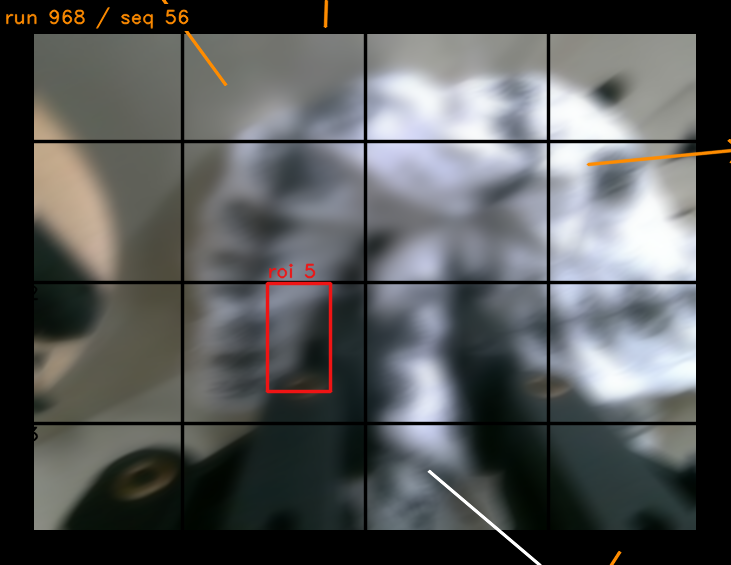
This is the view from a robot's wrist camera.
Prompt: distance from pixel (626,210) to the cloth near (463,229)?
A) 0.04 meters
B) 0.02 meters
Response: A) 0.04 meters

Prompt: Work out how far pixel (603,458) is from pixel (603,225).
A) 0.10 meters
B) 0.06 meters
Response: B) 0.06 meters

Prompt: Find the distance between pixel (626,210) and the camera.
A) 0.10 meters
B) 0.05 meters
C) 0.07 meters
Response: A) 0.10 meters

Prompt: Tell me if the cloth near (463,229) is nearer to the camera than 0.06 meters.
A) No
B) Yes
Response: A) No

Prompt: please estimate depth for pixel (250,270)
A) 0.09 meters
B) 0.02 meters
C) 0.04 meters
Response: A) 0.09 meters

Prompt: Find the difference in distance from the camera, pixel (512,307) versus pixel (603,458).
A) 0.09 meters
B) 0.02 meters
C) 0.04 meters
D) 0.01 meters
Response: C) 0.04 meters

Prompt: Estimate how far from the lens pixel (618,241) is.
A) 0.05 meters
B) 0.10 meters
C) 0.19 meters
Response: B) 0.10 meters

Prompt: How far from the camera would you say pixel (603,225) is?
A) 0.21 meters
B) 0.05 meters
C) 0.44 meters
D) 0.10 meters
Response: D) 0.10 meters

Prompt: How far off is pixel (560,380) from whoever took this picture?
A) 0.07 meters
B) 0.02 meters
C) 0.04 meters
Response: A) 0.07 meters

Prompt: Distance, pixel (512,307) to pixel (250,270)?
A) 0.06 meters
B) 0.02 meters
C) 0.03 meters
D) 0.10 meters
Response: A) 0.06 meters

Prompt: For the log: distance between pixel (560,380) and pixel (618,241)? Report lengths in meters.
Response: 0.04 meters

